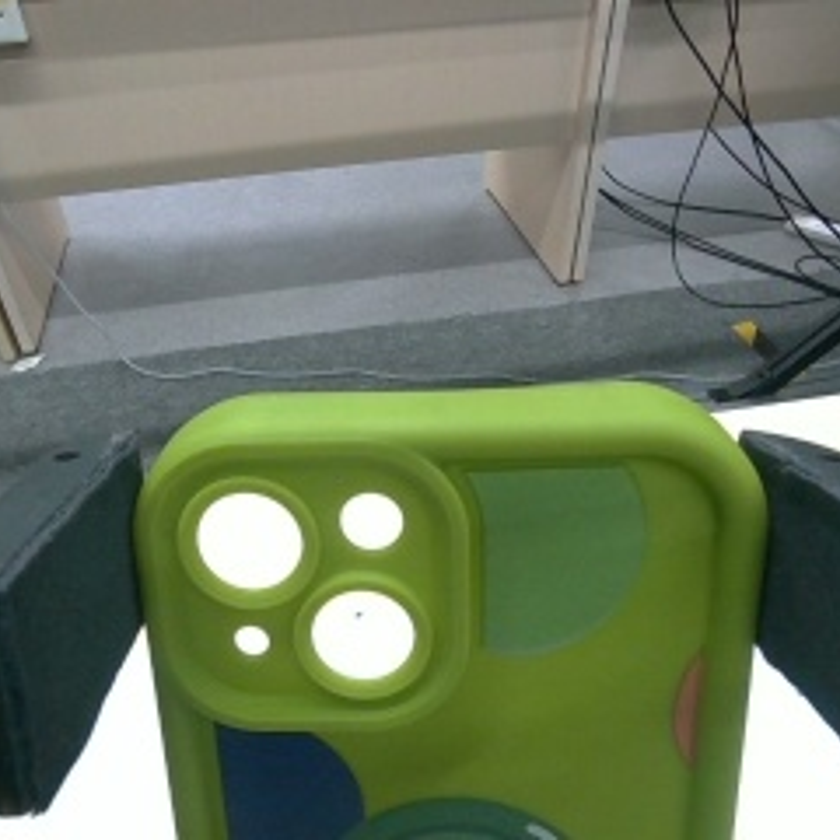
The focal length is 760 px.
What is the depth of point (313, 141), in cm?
144.8
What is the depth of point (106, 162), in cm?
141.0
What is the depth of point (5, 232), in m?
1.52
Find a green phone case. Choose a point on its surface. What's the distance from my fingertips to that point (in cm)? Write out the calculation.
Where the fingertips would meet: pixel (437, 471), depth ≈ 11.4 cm
Green phone case: pixel (453, 568), depth ≈ 8.6 cm
Ahead = object depth - fingertip depth = 8.6 - 11.4 = -2.8 cm
Right of the fingertips ≈ 0.0 cm
Down from the fingertips ≈ 0.9 cm
Straight-line distance = √(ahead² + right² + down²) = √((-2.8)² + 0.0² + 0.9²) = 2.9 cm
